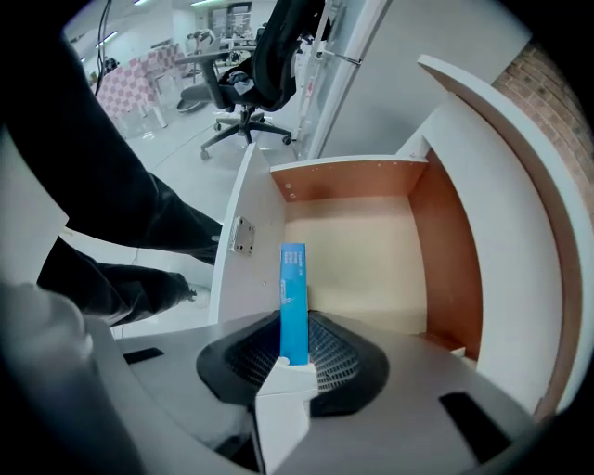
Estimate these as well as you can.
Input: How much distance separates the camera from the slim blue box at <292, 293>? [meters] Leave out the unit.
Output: 0.101
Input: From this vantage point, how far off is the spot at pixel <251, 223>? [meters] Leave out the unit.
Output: 0.169
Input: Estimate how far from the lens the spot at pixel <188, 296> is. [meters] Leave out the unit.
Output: 0.508
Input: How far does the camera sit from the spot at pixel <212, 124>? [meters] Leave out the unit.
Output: 0.998
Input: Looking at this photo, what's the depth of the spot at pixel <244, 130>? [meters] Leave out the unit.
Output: 0.731
